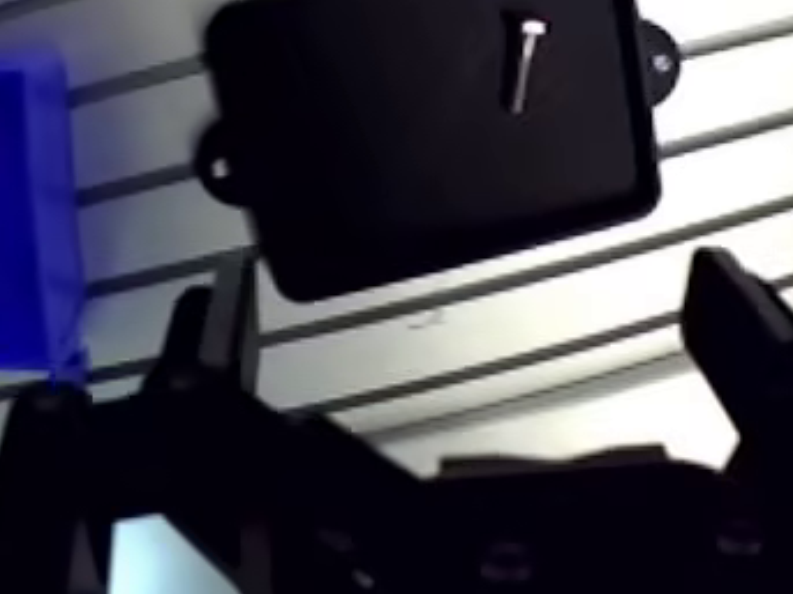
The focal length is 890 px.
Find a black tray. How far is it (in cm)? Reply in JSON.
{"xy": [396, 183], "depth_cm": 43.1}
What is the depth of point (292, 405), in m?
0.478
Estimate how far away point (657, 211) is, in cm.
44.7
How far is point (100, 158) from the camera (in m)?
0.431
